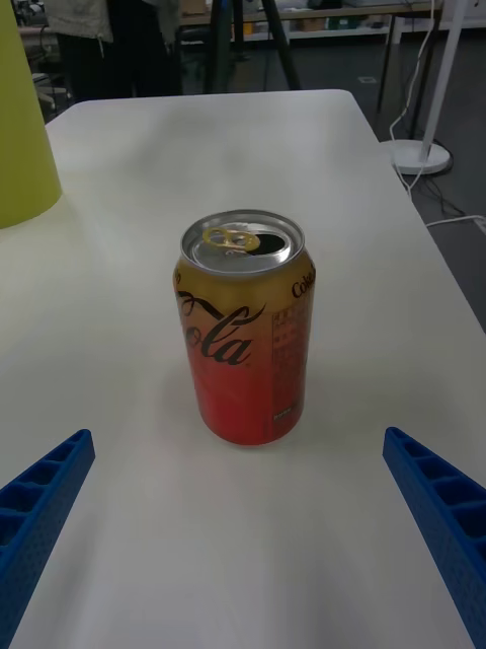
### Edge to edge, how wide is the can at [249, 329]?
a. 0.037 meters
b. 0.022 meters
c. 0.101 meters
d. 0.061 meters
d. 0.061 meters

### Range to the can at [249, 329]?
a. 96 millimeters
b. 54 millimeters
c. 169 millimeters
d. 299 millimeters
c. 169 millimeters

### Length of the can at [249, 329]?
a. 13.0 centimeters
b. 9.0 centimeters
a. 13.0 centimeters

